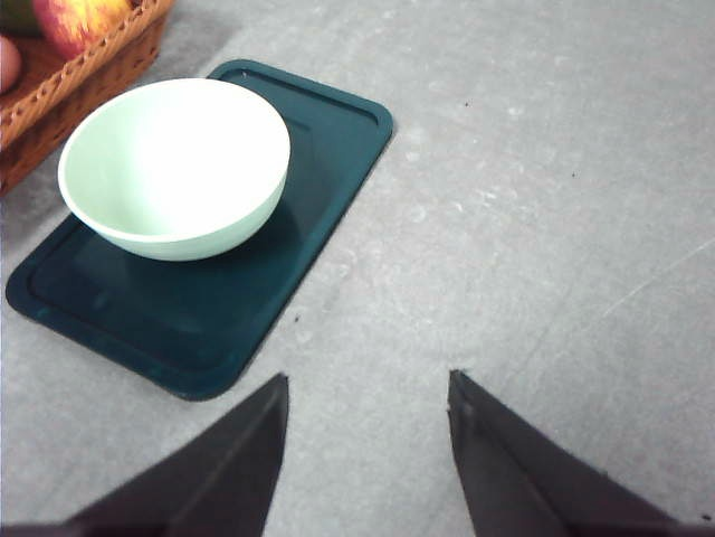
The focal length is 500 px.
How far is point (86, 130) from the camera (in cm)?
31.1
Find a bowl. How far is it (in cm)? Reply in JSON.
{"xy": [172, 170], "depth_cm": 35.4}
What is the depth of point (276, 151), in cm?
32.0
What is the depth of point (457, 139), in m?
0.41
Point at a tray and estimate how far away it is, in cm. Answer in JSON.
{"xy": [187, 323], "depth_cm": 31.0}
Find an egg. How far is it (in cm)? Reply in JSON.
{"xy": [11, 62], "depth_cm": 39.2}
